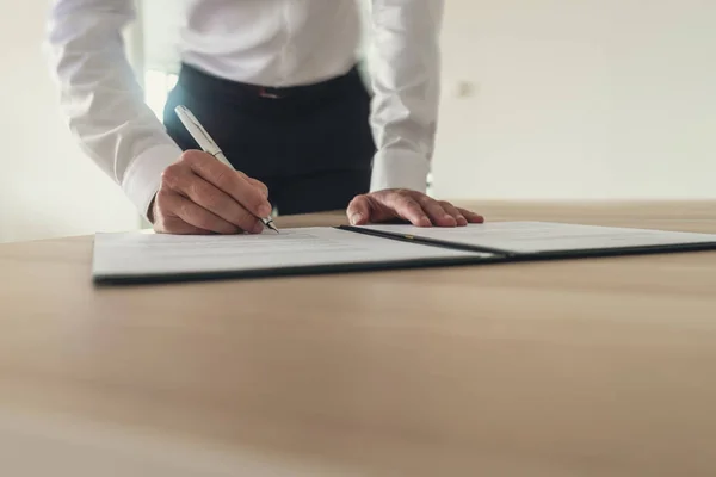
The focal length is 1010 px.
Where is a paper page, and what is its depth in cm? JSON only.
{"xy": [251, 253], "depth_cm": 58.9}
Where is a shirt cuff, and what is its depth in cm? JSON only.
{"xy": [148, 174], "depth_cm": 87.6}
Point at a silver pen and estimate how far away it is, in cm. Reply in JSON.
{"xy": [209, 146], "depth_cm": 80.5}
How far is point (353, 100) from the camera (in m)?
1.071
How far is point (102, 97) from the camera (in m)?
0.905
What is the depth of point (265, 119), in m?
1.009
